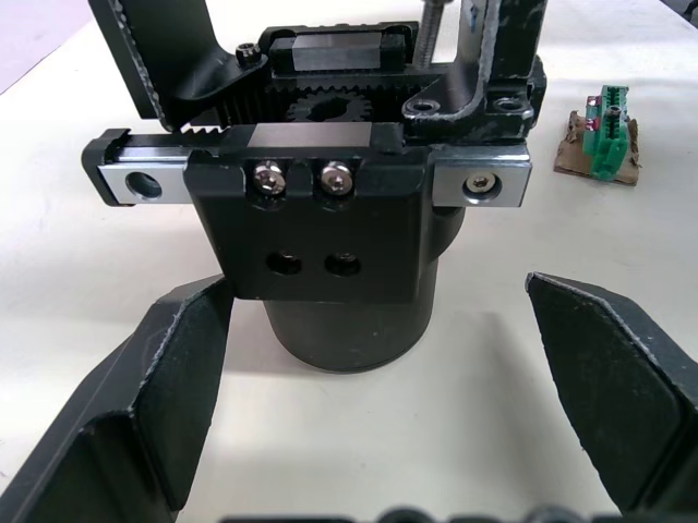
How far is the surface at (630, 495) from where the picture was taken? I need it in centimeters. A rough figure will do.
7cm.
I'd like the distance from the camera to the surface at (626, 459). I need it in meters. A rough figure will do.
0.07m.
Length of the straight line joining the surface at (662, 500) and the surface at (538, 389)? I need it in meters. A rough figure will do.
0.04m.
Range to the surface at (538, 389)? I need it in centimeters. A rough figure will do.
10cm.
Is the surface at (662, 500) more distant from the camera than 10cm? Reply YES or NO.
NO.
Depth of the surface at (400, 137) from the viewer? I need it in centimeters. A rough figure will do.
7cm.
